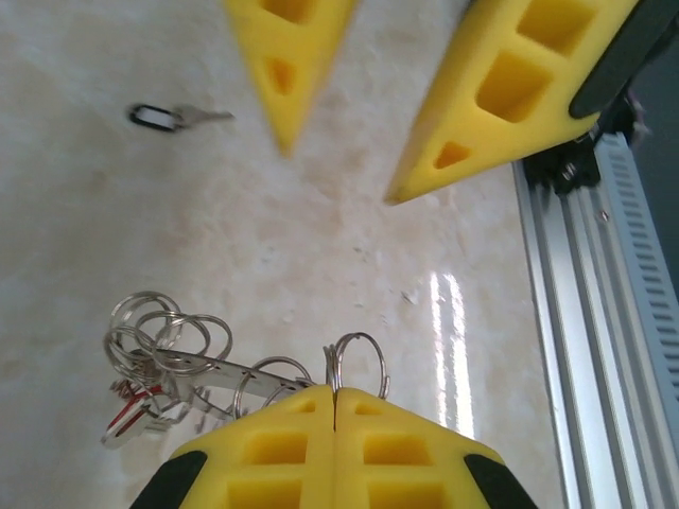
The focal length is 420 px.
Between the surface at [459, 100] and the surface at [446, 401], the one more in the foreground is the surface at [459, 100].
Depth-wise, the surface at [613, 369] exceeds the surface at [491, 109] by 236 millimeters.
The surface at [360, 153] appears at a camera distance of 375 millimeters.
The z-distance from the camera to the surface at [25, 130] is 344 millimeters.
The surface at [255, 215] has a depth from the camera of 337 millimeters.
